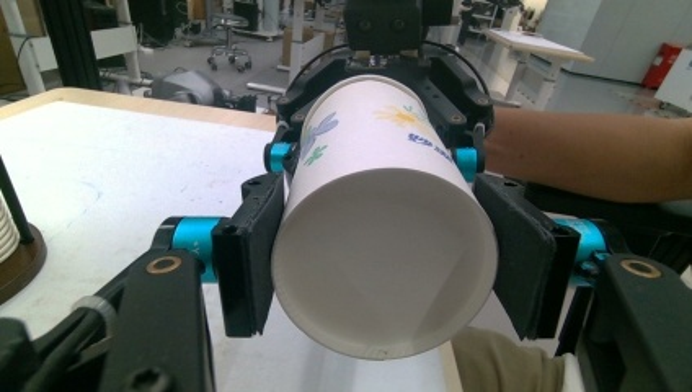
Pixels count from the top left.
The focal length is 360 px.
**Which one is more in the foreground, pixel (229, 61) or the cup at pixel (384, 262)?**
the cup at pixel (384, 262)

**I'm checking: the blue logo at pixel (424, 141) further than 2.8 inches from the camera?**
yes

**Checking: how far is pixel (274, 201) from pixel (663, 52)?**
212 inches

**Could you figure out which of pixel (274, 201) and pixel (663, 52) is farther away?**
pixel (663, 52)

